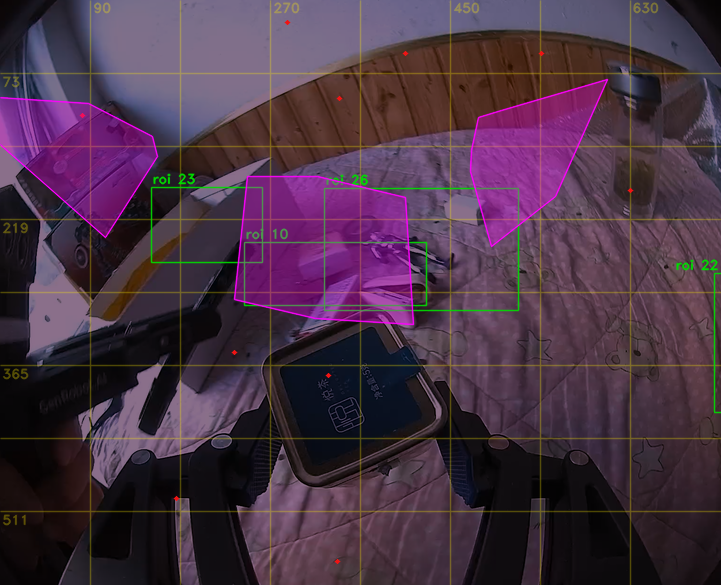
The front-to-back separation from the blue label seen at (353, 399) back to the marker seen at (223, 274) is 3 inches.
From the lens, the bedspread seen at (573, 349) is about 7 inches away.
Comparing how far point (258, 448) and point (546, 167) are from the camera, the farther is point (546, 167).
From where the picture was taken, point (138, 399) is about 12 inches away.
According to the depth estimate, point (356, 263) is 13 inches from the camera.
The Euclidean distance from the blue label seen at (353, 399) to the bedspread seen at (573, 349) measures 7 inches.
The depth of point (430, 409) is 3 inches.
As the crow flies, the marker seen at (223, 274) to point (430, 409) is 6 inches.
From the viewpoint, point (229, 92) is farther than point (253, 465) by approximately 20 inches.
